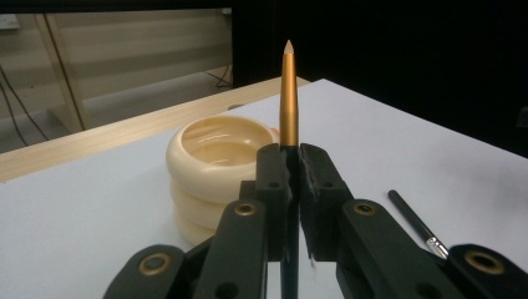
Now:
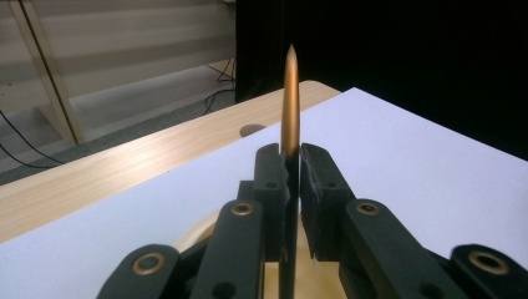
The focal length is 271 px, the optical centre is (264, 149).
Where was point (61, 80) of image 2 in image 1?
[76, 83]
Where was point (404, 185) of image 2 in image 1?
[344, 140]
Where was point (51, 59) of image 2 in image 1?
[68, 65]
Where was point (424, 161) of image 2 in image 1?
[364, 127]
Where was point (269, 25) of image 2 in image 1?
[262, 34]
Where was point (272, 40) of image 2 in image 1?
[264, 47]
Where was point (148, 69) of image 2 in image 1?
[153, 74]
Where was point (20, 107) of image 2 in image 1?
[40, 107]
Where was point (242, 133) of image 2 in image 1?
[229, 110]
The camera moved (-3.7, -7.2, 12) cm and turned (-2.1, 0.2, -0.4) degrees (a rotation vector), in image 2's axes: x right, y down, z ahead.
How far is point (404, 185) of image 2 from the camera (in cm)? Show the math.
Same point in image 1: (344, 140)
Lens distortion: small
With the camera's turn undone = (344, 140) rotated by (2.1, -0.2, 0.4) degrees = (343, 131)
Parallax in x = 343 - 404 = -61 px
Pixels from centre = 343 - 264 = 79 px
Depth = (focal length * move right - pixels from centre * move ahead) / parallax = (271 * (-3.7) - 79 * 12) / (-61) = (-1002.7 - 948) / (-61) = -1950.7 / (-61) = 32.0 cm
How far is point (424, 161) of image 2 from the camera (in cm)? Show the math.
Same point in image 1: (364, 127)
Lens distortion: small
With the camera's turn undone = (364, 127) rotated by (2.1, -0.2, 0.4) degrees = (363, 118)
Parallax in x = 363 - 424 = -61 px
Pixels from centre = 363 - 264 = 99 px
Depth = (focal length * move right - pixels from centre * move ahead) / parallax = (271 * (-3.7) - 99 * 12) / (-61) = (-1002.7 - 1188) / (-61) = -2190.7 / (-61) = 35.9 cm
